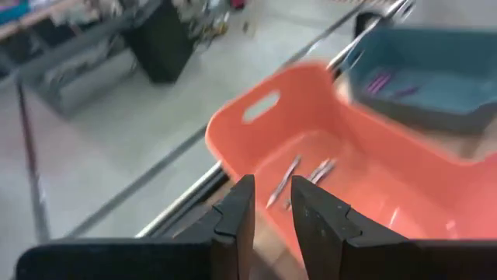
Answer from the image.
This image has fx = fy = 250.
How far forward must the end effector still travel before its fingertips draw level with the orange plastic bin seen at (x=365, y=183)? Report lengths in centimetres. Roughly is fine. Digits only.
19
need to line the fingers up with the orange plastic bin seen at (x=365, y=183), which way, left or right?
right
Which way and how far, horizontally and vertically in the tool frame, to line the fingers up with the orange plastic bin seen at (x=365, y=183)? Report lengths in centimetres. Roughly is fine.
14 to the right / 11 down
